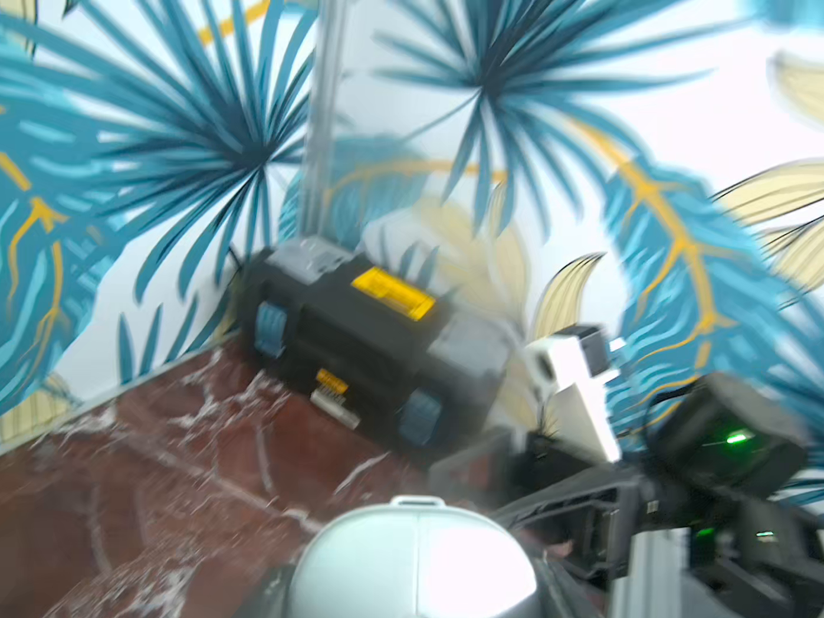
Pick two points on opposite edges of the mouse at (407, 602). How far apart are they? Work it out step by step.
Real span ≈ 5.4 cm
Edge pixels: (286, 602), (539, 602)
Span in pixels = 539 − 286 = 253 px
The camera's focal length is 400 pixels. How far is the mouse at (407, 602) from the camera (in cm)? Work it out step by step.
Distance = focal length × real span / span in pixels = 400 × 5.4 / 253 = 8.5 cm
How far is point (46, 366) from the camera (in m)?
0.49
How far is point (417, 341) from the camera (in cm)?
54.5
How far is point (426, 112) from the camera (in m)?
0.59
